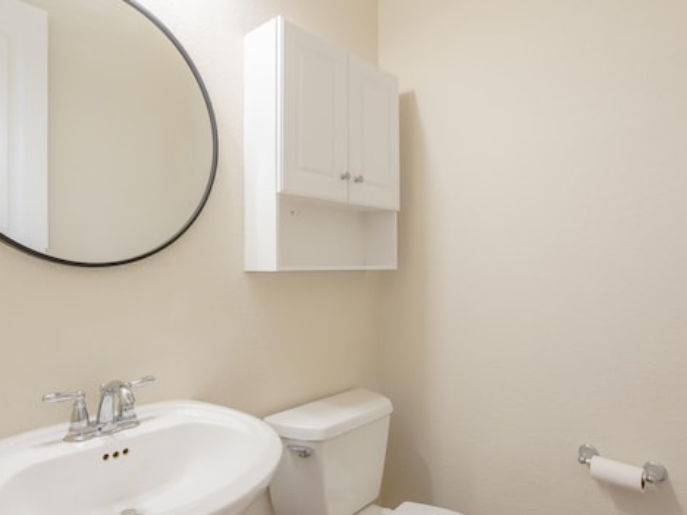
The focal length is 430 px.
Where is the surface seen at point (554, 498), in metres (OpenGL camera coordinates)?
(0.63, -0.73, -1.32)

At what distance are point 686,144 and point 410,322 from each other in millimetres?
949

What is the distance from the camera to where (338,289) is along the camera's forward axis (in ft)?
5.14

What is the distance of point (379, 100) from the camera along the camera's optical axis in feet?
4.92

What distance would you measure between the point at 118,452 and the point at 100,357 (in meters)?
0.22

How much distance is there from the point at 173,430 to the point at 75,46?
899mm

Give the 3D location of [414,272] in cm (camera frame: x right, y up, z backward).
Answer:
(26, -6, -163)

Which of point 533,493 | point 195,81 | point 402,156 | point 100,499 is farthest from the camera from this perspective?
point 402,156

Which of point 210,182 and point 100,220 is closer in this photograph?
point 100,220

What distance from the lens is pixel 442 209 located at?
5.12 feet

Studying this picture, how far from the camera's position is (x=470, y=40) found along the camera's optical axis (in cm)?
151

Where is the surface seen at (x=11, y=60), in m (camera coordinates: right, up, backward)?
(-0.68, 0.40, -0.84)

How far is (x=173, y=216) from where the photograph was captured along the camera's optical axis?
3.55ft

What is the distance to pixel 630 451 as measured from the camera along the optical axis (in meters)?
1.21

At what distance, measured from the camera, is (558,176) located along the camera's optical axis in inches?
52.4

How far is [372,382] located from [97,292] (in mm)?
1094

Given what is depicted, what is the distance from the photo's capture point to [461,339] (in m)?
1.50

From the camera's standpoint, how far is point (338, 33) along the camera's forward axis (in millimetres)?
1591

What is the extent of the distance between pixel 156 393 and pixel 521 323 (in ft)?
3.61

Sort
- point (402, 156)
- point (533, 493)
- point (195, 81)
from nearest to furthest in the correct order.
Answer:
point (195, 81)
point (533, 493)
point (402, 156)

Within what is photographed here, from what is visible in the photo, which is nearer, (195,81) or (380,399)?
(195,81)

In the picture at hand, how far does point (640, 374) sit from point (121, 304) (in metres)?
1.37

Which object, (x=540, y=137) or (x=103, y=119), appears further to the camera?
(x=540, y=137)
